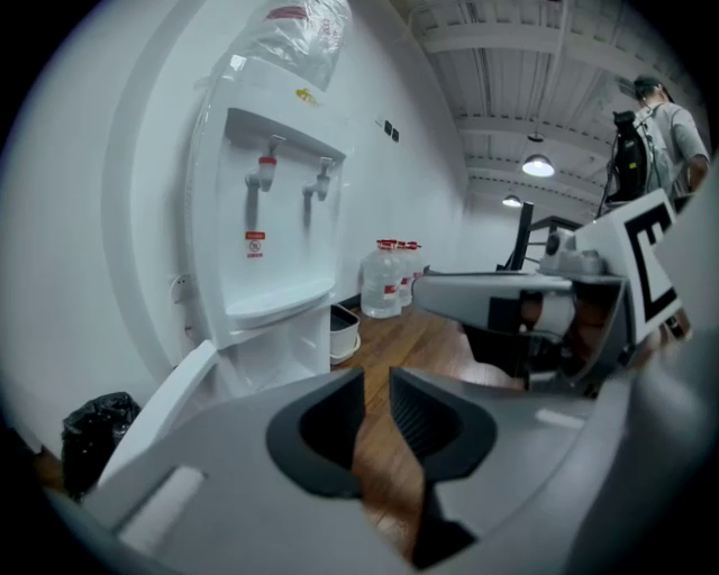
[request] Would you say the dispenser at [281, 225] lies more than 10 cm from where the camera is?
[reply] Yes.
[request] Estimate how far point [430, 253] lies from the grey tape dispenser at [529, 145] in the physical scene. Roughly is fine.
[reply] I can't tell, because I don't see any grey tape dispenser.
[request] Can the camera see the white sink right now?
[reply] No.
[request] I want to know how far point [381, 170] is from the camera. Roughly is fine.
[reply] In camera coordinates, point [381, 170] has a depth of 105 cm.
